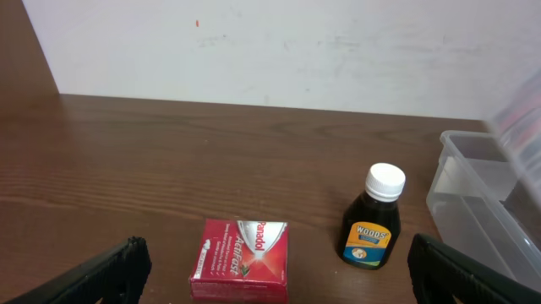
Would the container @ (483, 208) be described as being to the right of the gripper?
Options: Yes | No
Yes
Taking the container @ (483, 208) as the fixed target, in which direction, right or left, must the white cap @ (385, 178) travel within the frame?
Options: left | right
right
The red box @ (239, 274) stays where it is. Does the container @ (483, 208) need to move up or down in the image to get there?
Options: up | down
down
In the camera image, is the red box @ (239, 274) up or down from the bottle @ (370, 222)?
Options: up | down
down
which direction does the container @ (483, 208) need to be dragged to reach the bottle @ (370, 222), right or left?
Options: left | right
left
